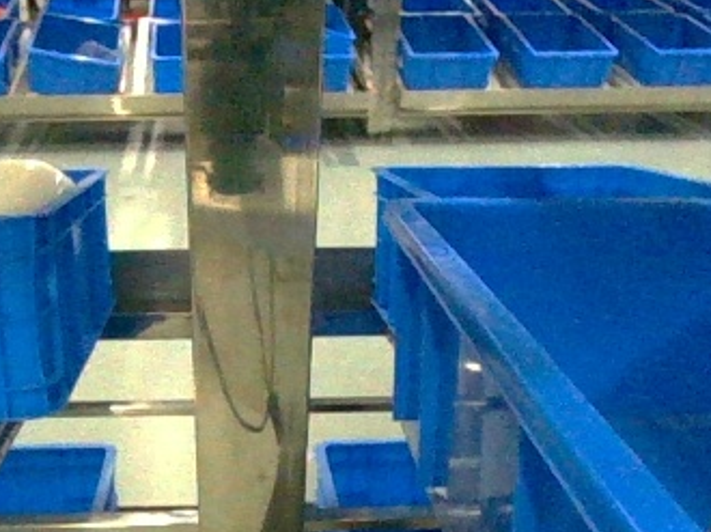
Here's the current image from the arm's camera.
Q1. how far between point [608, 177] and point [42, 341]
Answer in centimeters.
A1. 71 cm

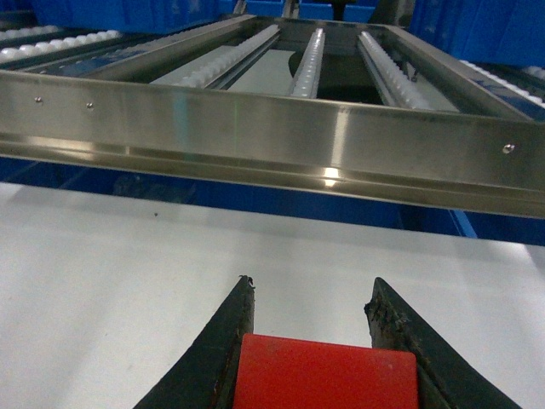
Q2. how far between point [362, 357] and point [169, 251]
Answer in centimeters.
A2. 37 cm

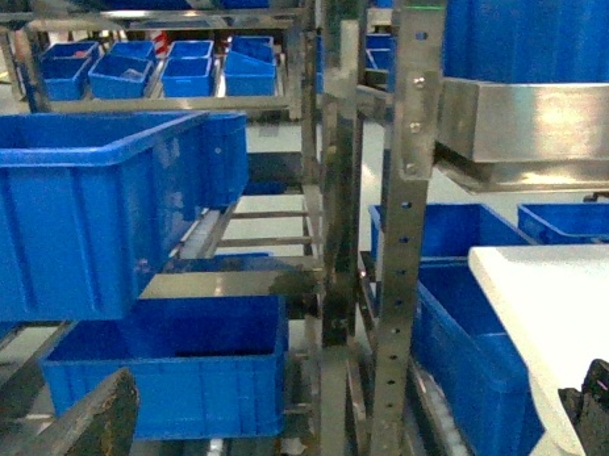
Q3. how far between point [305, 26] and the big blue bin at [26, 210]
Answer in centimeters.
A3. 85 cm

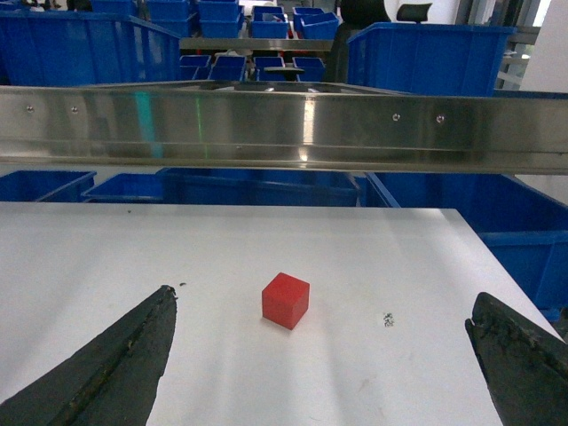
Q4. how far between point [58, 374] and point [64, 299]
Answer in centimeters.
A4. 37 cm

